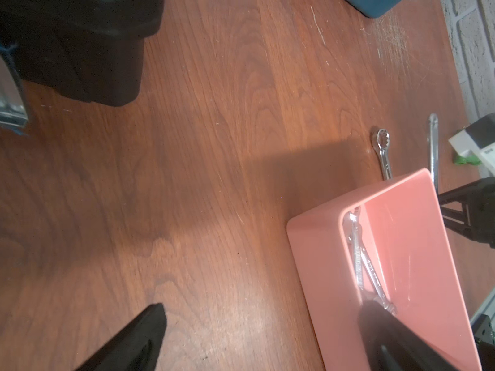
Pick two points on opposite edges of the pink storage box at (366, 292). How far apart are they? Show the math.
Physical size: about 17.0 cm
Endpoints: (308, 308), (455, 269)
Size in the image = sqrt((455 - 308)^2 + (308 - 269)^2) = 152 px
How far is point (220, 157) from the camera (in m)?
0.20
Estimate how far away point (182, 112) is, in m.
0.19
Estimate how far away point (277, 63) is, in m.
0.25
